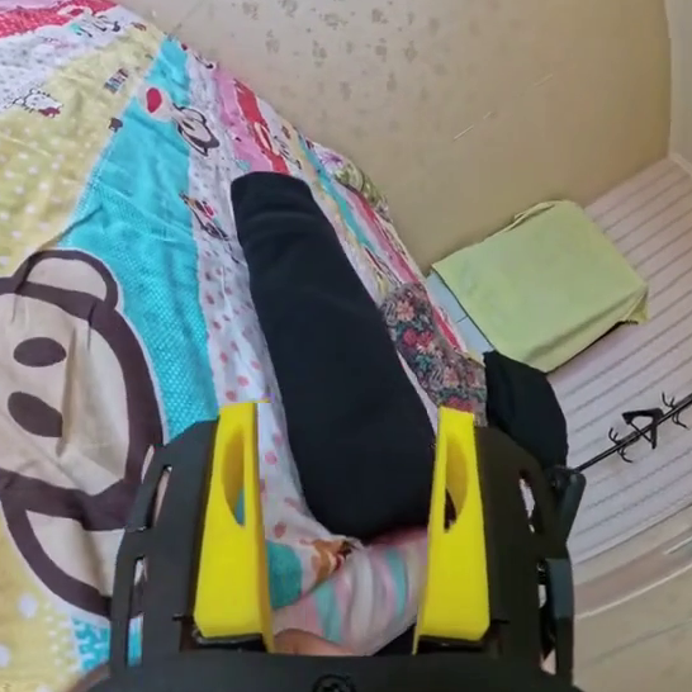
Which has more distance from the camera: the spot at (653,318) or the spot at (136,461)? spot at (653,318)
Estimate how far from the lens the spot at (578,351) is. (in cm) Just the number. 200.4
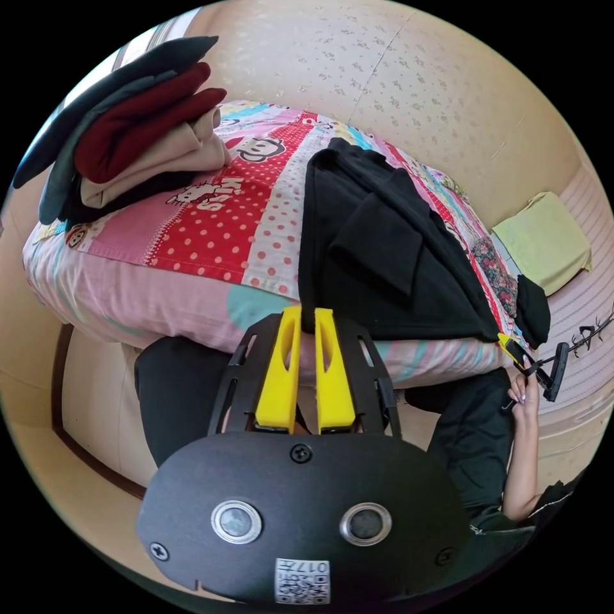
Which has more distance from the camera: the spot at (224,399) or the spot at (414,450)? spot at (224,399)
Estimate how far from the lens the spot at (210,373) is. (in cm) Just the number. 16.0
